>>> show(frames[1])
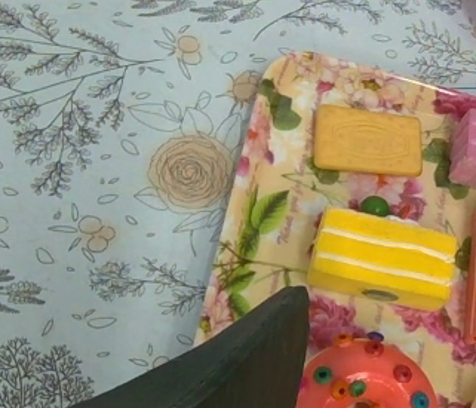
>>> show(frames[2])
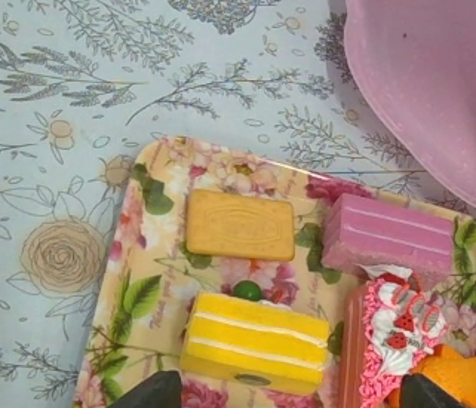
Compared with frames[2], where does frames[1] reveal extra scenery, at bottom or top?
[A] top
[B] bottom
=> B
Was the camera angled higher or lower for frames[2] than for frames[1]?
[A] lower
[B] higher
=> B
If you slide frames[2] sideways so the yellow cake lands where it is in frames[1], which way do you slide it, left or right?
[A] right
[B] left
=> A
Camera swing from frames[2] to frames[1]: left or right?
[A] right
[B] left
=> B
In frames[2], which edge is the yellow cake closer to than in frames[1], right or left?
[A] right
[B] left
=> B
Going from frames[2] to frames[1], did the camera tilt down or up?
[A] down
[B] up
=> A
